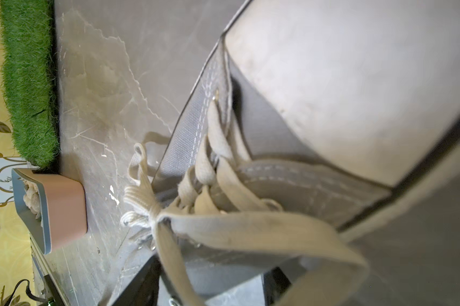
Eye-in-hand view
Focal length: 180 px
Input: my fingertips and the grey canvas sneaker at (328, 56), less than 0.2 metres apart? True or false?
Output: True
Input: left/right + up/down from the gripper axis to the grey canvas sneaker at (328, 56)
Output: Right: 0.045 metres and up: 0.091 metres
